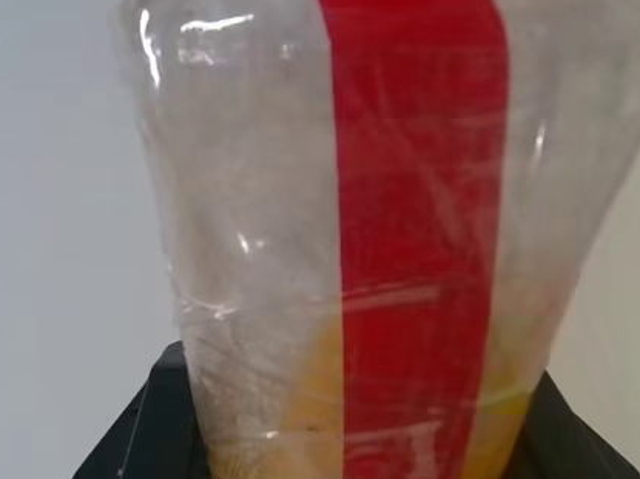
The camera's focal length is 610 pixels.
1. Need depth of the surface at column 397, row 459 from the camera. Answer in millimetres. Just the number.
61
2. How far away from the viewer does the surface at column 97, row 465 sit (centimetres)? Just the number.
6.2
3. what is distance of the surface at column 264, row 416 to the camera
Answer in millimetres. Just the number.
61
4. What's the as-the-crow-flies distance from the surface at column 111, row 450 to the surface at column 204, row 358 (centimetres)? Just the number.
1.5
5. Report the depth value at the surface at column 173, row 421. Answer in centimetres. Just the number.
6.6
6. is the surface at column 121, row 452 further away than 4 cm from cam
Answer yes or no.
Yes.
